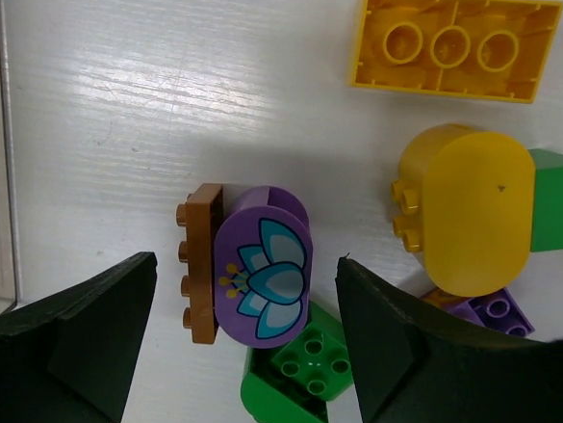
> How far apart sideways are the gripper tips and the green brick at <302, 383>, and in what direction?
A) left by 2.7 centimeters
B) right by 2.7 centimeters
B
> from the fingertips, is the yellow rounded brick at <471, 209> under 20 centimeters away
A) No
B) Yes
B
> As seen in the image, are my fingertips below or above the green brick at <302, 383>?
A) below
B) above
B
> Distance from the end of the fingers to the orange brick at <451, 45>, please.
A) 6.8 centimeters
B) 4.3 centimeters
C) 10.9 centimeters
C
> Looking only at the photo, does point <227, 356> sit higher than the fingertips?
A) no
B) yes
A
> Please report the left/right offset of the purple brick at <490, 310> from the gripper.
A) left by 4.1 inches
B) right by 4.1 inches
B
